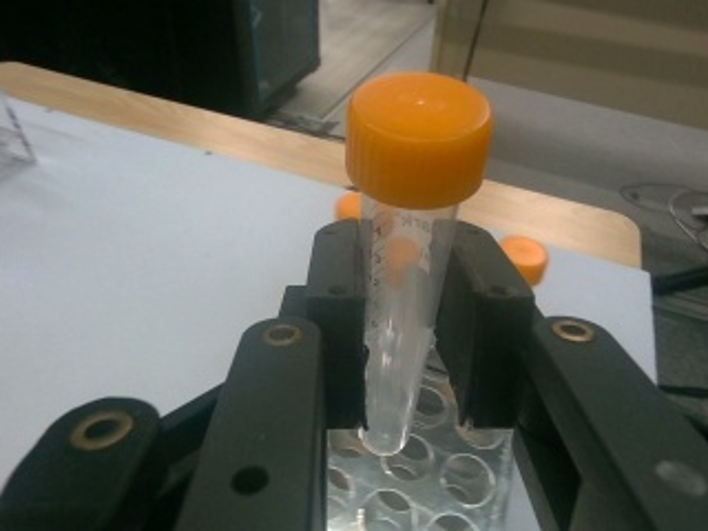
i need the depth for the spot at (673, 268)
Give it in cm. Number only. 136.6
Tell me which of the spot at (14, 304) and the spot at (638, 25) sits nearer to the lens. spot at (14, 304)
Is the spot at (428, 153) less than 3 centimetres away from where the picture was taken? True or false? false
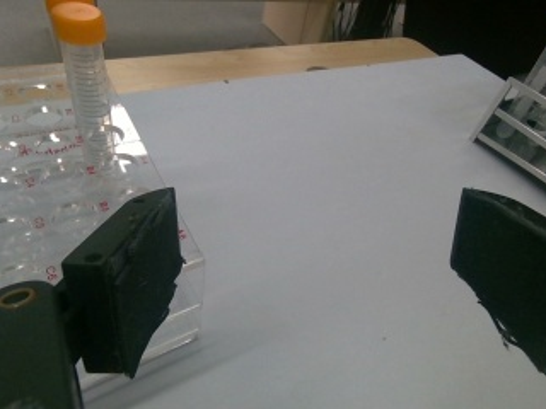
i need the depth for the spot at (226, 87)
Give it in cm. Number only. 36.9
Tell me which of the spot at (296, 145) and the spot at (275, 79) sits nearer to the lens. spot at (296, 145)
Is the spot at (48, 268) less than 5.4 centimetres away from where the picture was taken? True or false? false
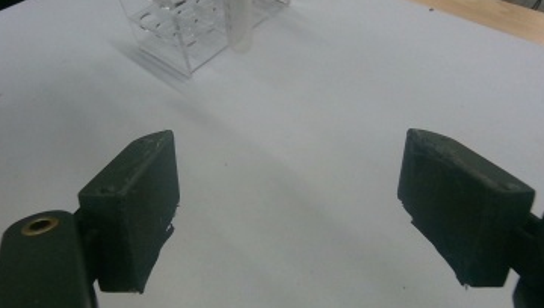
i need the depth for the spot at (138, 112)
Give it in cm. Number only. 27.9
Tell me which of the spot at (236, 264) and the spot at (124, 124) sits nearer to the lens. spot at (236, 264)
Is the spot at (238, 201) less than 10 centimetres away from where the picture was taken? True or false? false
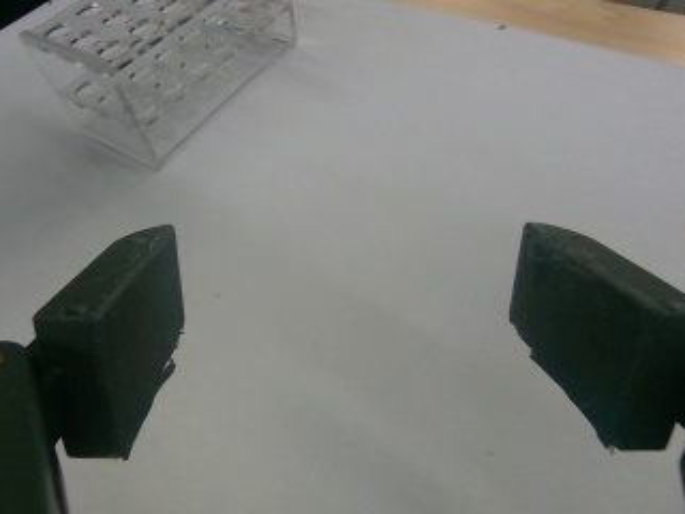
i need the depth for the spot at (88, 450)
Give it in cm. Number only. 7.1
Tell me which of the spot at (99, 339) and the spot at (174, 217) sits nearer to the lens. spot at (99, 339)
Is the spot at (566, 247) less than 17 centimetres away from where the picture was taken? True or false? true
